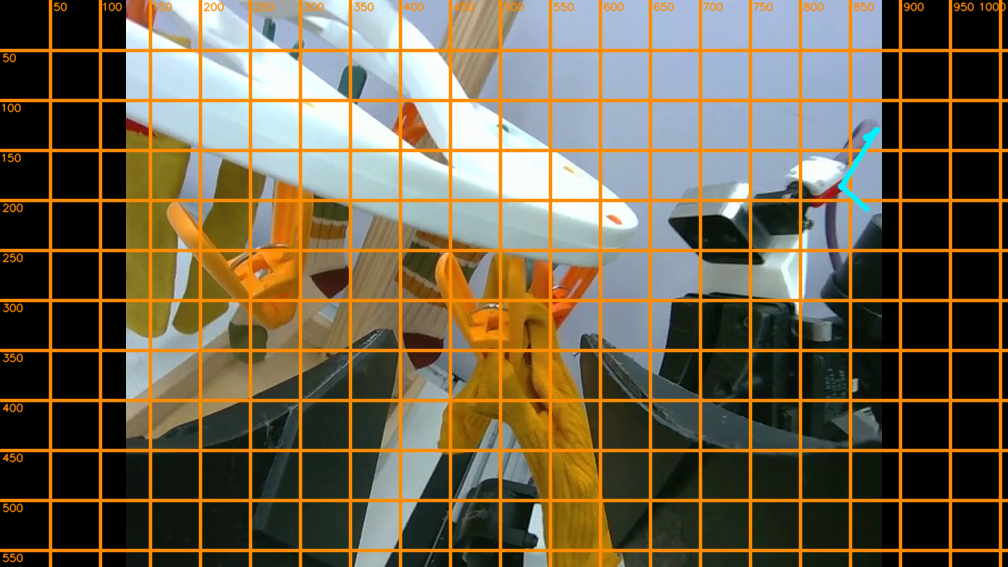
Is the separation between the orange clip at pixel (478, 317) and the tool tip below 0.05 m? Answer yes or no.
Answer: Yes
